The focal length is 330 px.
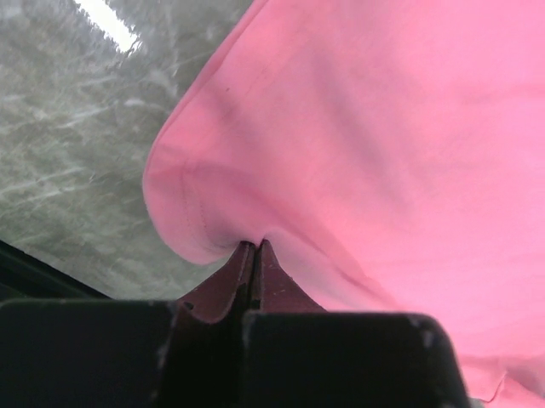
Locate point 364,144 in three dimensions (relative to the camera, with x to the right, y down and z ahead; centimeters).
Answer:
(4.9, -3.2, 17.4)

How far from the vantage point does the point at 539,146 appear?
0.191 m

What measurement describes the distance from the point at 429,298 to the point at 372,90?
0.177m

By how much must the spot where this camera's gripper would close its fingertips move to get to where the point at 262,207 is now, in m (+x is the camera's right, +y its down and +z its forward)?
(0.001, -0.017, 0.032)

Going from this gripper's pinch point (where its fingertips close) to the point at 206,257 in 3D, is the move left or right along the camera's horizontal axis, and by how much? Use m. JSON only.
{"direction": "left", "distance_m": 0.033}

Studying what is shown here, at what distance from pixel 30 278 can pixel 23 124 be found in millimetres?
96

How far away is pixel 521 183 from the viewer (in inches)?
8.12

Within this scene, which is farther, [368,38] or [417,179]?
[417,179]

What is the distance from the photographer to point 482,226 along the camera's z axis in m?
0.223

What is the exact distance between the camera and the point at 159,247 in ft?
0.645

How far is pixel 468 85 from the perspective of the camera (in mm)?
165

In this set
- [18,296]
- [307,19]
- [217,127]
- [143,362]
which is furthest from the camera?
[18,296]

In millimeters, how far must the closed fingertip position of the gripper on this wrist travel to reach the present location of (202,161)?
52

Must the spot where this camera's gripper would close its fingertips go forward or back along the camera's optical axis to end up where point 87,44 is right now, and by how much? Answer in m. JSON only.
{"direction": "back", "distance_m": 0.019}

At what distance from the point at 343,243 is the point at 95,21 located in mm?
171

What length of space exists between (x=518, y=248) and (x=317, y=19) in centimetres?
21.7

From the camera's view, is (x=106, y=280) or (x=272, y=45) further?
(x=106, y=280)

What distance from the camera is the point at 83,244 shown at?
0.607 feet

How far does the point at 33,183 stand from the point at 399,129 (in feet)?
0.605

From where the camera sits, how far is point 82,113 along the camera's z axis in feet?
0.476

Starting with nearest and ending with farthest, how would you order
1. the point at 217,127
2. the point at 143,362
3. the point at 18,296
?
the point at 143,362
the point at 217,127
the point at 18,296

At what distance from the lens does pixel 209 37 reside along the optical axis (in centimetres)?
13.7

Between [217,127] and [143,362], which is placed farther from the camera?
[217,127]

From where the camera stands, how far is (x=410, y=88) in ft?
0.530

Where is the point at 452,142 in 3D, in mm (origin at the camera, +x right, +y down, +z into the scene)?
(101, -36, 184)

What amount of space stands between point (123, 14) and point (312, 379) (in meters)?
0.146

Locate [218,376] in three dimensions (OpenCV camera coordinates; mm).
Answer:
(-10, 31, 60)
